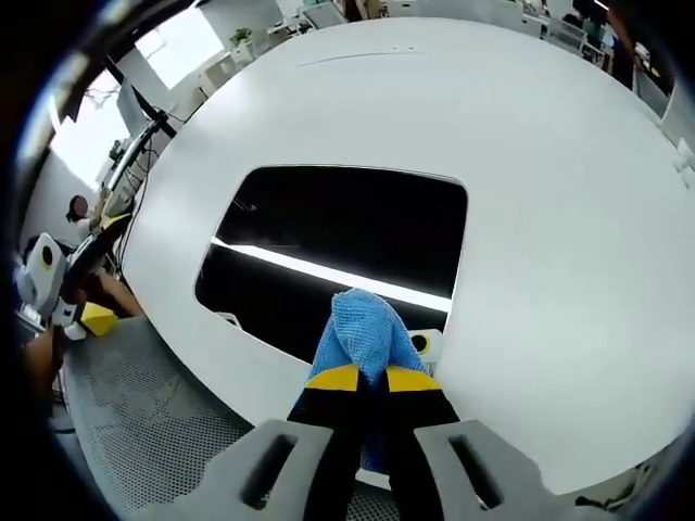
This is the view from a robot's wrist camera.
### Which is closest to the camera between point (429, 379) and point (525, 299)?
Point (429, 379), by the look of it.

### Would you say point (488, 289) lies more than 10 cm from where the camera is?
Yes.

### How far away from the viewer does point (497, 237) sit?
The camera is 14.8 cm from point (497, 237).

